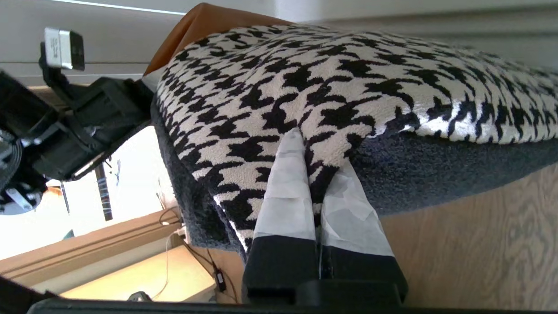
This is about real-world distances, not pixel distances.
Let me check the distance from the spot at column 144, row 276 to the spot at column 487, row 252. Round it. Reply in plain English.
The spot at column 487, row 252 lies at a distance from the spot at column 144, row 276 of about 153 centimeters.

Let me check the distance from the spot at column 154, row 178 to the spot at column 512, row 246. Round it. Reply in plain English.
The spot at column 512, row 246 lies at a distance from the spot at column 154, row 178 of about 193 centimeters.

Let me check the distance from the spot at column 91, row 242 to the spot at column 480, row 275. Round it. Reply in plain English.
The spot at column 480, row 275 lies at a distance from the spot at column 91, row 242 of about 166 centimeters.

